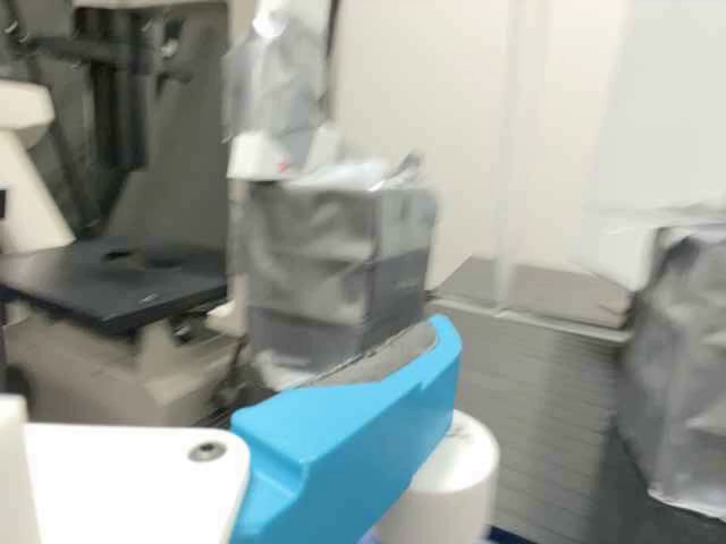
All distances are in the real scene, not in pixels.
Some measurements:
The spot at pixel (450, 209) to the spot at pixel (691, 342), how far? Tell me briefly.
=> Somewhere around 874 mm.
Estimate depth: the spot at pixel (554, 375). Tell me briefly.
=> Around 322 mm.
The spot at pixel (622, 183) vs the white cap, which is nearer the lens? Tell me briefly.
=> That's the white cap.
